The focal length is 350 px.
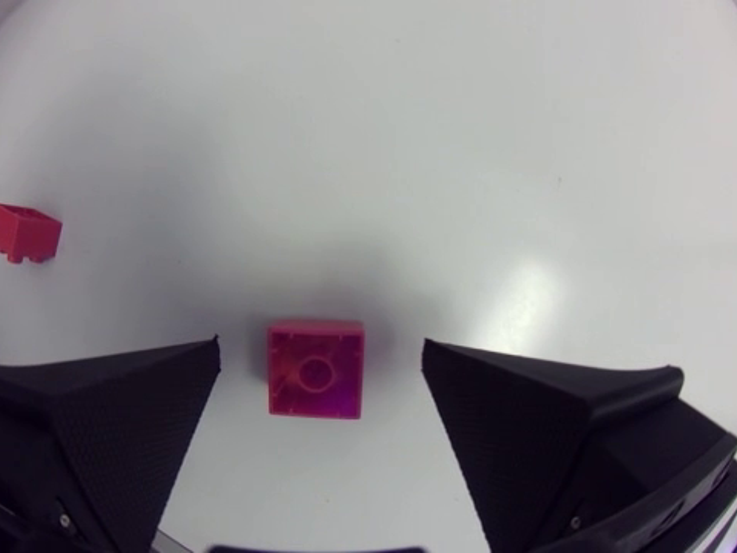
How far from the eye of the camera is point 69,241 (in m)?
0.126

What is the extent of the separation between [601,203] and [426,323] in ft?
0.336

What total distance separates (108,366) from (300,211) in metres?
0.092

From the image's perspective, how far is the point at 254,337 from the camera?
0.133 meters

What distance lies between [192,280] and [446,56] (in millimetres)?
147

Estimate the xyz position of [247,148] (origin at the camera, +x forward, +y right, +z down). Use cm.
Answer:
(12.9, -4.8, -5.2)

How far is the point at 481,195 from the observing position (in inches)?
5.27

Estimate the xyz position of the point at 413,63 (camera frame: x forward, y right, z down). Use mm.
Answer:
(130, 22, -91)

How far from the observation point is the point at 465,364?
0.085 metres

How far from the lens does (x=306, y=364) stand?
4.42 inches

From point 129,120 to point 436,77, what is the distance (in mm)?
144

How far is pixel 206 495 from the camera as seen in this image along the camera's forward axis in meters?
0.135

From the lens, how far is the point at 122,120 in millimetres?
125

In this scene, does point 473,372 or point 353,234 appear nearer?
point 473,372

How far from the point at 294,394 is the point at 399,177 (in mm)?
89

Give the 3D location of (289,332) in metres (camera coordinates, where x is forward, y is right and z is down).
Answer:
(0.110, -0.025, 0.018)

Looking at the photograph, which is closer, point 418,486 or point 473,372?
point 473,372

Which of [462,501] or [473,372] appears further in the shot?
[462,501]

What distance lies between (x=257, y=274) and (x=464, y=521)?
0.158 m

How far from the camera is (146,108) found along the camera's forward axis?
125 mm

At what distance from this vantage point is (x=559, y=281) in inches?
5.40
